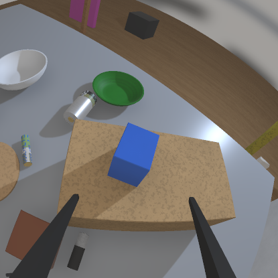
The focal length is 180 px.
Would you say the bowl at (118, 88) or the block at (133, 155) is farther from the camera? Use a full sentence.

Of the bowl at (118, 88) and the block at (133, 155), the one sitting further away is the bowl.

Where along the depth axis is the battery at (77, 251), counting from the camera? Use a full sentence.

The camera is separated from the battery at (77, 251) by 18.7 cm.

distance camera the spot at (127, 110)
Use a full sentence.

The estimated depth of the spot at (127, 110) from the camera is 35.8 cm.

